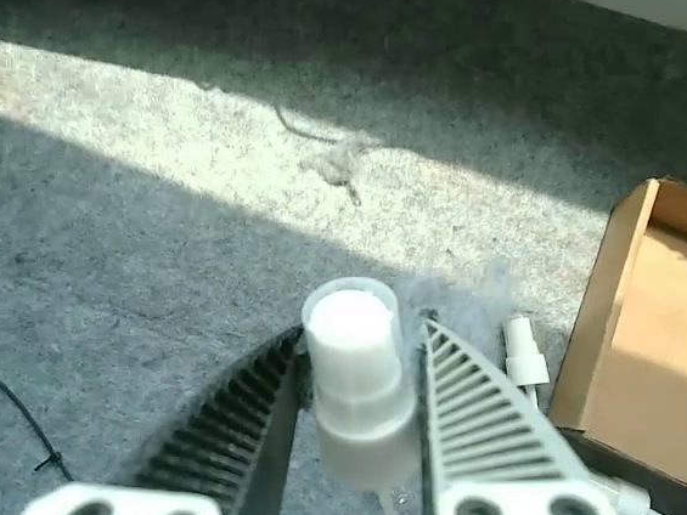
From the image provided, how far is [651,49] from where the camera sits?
1.248ft

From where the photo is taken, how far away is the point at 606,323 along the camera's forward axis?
309mm

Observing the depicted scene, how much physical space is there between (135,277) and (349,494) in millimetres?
179

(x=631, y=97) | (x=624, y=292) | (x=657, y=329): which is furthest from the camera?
(x=631, y=97)

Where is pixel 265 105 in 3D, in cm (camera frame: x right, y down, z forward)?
(-5.1, -9.9, 35.7)

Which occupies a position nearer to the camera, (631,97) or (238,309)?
(238,309)

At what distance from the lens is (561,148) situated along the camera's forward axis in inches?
14.30

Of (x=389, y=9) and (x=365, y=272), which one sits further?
(x=389, y=9)

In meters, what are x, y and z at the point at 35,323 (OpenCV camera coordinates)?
(-0.181, 0.039, 0.321)

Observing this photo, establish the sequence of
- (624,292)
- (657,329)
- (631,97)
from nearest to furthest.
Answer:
(624,292)
(657,329)
(631,97)

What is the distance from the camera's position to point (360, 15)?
0.373 metres

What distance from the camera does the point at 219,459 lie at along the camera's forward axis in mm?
90

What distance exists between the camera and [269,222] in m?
0.342

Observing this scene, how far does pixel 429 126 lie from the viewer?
0.361 m

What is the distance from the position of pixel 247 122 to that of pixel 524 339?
0.218 metres

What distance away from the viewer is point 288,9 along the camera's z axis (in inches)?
14.61

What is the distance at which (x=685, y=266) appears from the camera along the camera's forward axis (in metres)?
0.349

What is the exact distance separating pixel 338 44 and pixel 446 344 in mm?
299

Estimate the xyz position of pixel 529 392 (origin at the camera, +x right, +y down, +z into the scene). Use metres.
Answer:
(0.107, 0.078, 0.319)

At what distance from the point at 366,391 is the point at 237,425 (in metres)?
0.028

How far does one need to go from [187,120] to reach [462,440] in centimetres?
31.1

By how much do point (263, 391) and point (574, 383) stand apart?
25.7 cm

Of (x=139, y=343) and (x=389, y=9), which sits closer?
(x=139, y=343)
